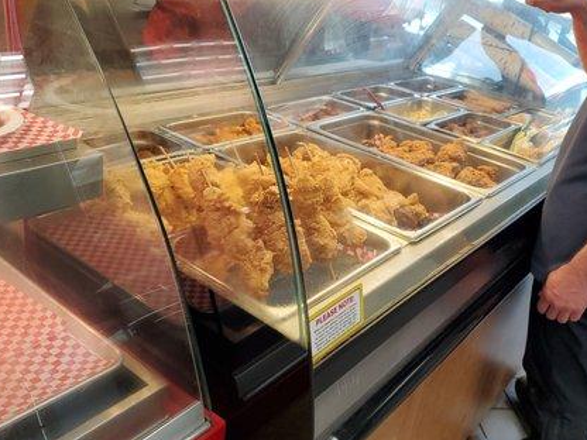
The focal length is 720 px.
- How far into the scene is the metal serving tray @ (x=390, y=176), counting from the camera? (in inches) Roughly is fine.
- approximately 54 inches
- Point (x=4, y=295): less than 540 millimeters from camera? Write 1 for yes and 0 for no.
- 0
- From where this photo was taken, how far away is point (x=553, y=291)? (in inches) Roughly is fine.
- approximately 50 inches
